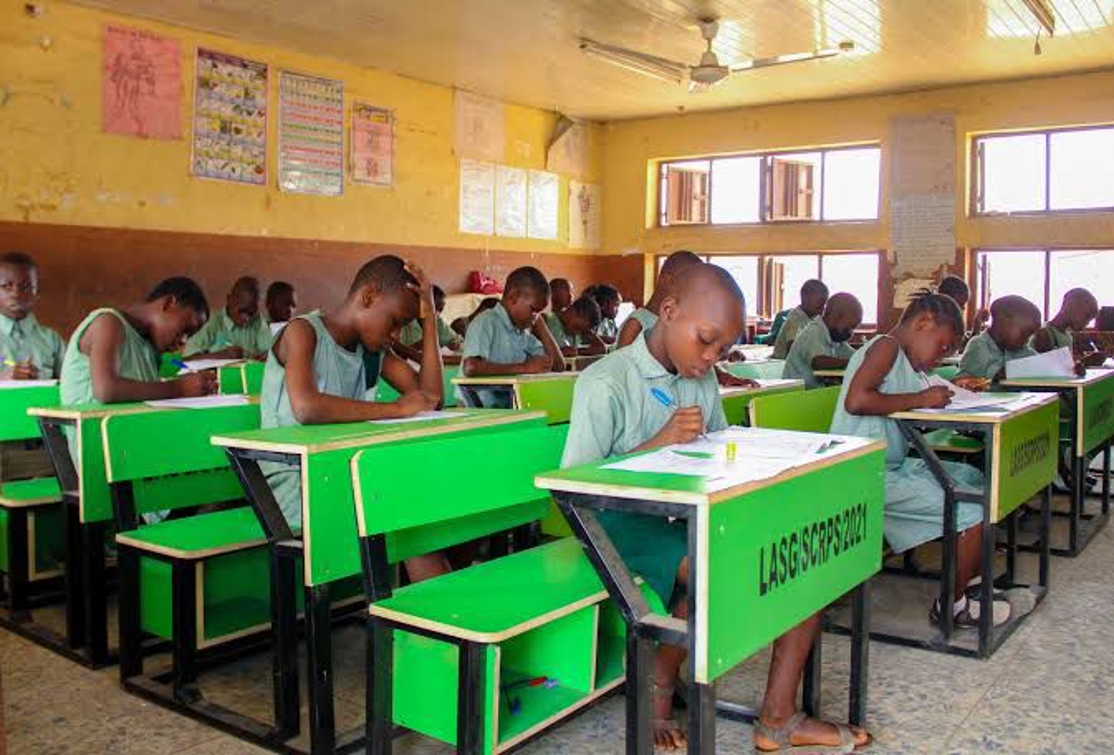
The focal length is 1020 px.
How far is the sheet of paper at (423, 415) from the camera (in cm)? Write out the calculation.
Opposite edges: (370, 422), (465, 411)
True size: about 27.4 cm
Apparent size = sqrt((465 - 370)^2 + (422 - 411)^2) = 96 px
Depth = focal length * true size / apparent size = 1020 * 27.4 / 96 = 291.1 cm
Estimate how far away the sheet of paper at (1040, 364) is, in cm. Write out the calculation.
Opposite edges: (1005, 364), (1074, 361)
True size: about 32.6 cm
Apparent size = sqrt((1074 - 1005)^2 + (364 - 361)^2) = 69 px
Depth = focal length * true size / apparent size = 1020 * 32.6 / 69 = 481.9 cm
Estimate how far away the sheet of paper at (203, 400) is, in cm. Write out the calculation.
Opposite edges: (151, 407), (249, 398)
True size: about 31.1 cm
Apparent size = sqrt((249 - 151)^2 + (407 - 398)^2) = 98 px
Depth = focal length * true size / apparent size = 1020 * 31.1 / 98 = 323.7 cm
